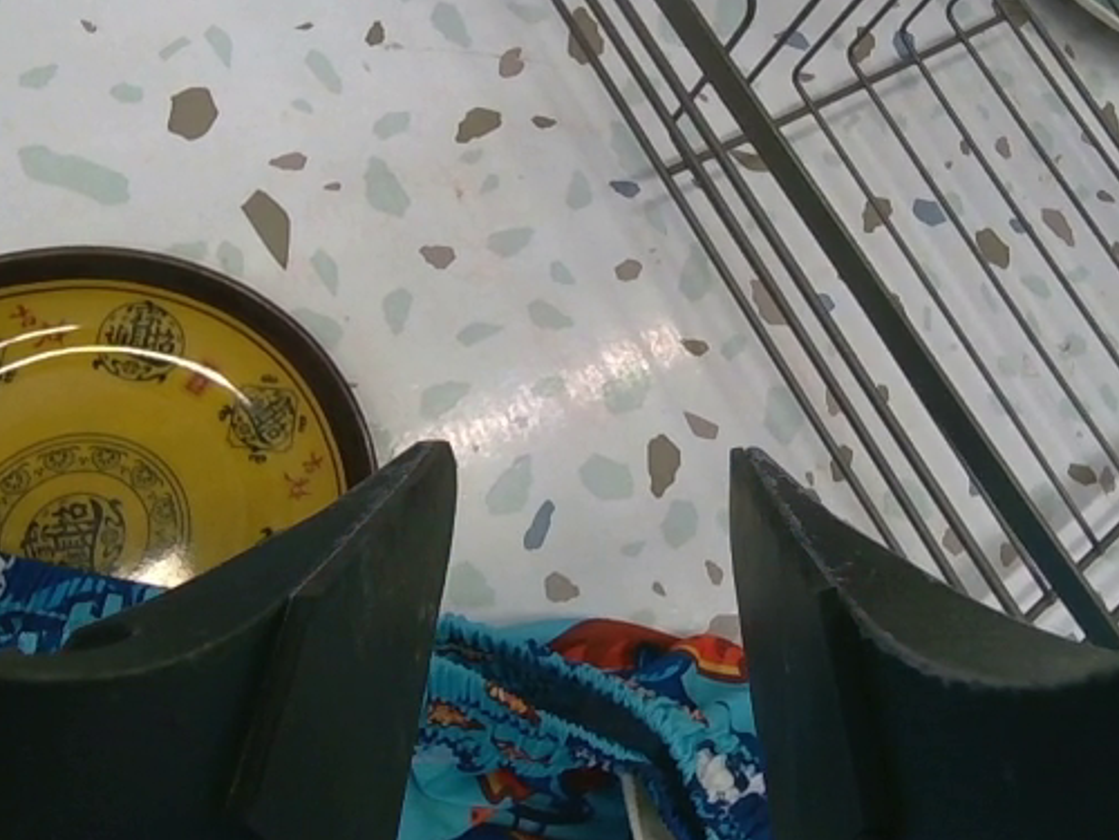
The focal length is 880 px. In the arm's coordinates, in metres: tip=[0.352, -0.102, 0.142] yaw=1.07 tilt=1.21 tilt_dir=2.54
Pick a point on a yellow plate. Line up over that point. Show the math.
Yellow plate: pixel (124, 415)
Spot straight below the gripper: (487, 545)
Gap right in the picture ~ -0.105 m
Gap up in the picture ~ 0.031 m
Picture right, in the arm's axes = (cos(yaw), sin(yaw)) = (cos(1.07), sin(1.07)) = (0.480, 0.877)
Picture up, in the arm's axes = (-sin(yaw), cos(yaw)) = (-0.877, 0.480)
Move = gap right * picture right + gap up * picture up = -0.105 * (0.480, 0.877) + 0.031 * (-0.877, 0.480) = (-0.078, -0.077) m
New position = tip + move = (0.352, -0.102) + (-0.078, -0.077) = (0.274, -0.179) m
Distance to move = sqrt((-0.078)**2 + (-0.077)**2) = 0.110 m
Lined up before moving (within 0.02 m)? 0.110 >= 0.02, so no
